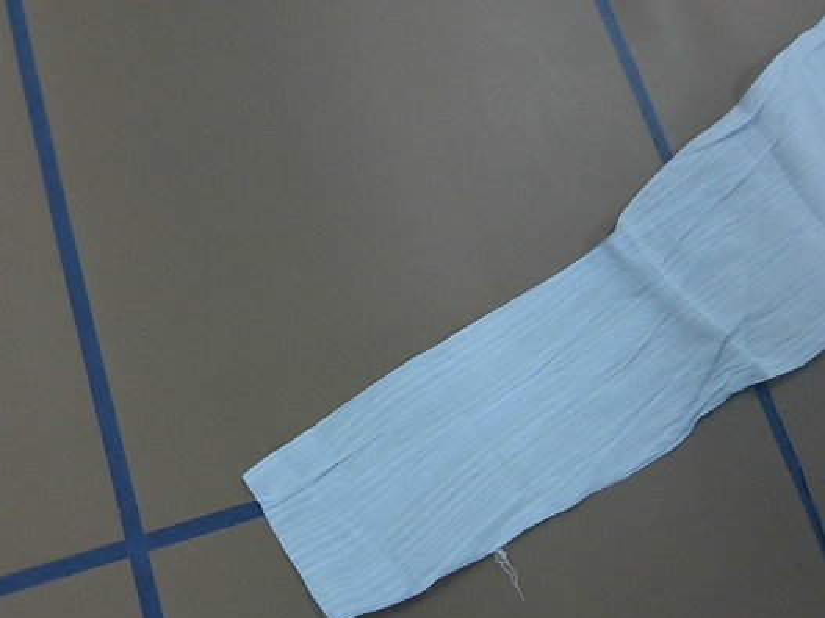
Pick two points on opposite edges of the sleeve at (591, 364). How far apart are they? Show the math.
Physical span ≈ 13.2 cm
Edge pixels: (532, 289), (662, 454)
Span in pixels = sqrt((662 - 532)^2 + (454 - 289)^2) = 210 px
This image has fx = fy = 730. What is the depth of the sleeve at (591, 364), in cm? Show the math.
Distance from the camera = focal length * physical span / span in pixels = 730 * 13.2 / 210 = 45.9 cm
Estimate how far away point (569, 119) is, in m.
0.507
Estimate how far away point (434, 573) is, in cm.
41.4
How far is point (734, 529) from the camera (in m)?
0.453
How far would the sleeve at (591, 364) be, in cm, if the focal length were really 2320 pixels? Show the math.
Distance from the camera = focal length * physical span / span in pixels = 2320 * 13.2 / 210 = 145.8 cm
